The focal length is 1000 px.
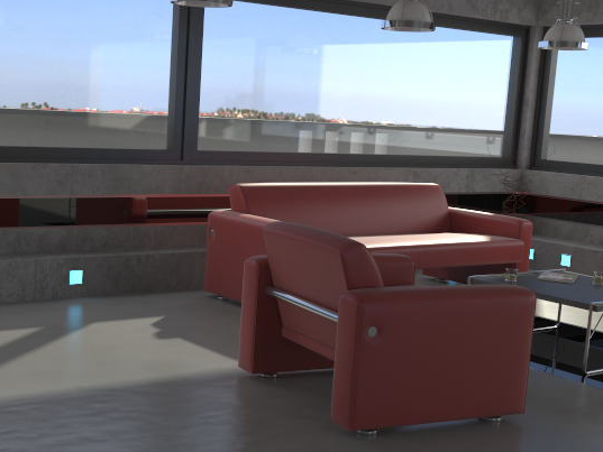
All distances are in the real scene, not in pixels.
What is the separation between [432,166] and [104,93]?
3715 mm

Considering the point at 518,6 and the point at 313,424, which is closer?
the point at 313,424

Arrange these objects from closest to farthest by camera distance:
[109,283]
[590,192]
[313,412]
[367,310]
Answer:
[367,310] → [313,412] → [109,283] → [590,192]

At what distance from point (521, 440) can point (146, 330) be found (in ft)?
8.64

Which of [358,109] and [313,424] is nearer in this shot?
[313,424]

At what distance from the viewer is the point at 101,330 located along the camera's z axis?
628 centimetres

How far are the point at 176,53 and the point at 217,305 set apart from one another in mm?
2152

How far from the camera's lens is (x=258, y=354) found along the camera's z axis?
5356mm

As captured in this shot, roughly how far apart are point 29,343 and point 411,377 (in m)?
2.43

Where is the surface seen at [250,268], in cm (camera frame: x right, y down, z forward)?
(-27, 23, 534)

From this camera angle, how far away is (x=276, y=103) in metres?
8.83

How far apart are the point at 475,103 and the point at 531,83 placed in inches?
28.7

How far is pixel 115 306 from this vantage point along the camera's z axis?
7.03m

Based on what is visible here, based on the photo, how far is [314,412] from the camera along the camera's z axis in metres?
4.90

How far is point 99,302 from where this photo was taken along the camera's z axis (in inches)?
281

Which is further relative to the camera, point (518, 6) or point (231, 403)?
point (518, 6)

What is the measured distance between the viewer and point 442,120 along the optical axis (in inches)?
402

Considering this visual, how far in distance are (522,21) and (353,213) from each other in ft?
11.8

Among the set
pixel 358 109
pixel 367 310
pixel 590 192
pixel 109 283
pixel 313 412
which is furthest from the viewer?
pixel 590 192

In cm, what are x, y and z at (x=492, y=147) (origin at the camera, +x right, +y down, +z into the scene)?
(200, -82, 1074)

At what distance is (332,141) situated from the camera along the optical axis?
30.5ft

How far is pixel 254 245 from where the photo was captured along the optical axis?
7132 mm

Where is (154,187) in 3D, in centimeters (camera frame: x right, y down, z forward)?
(-118, -31, 796)
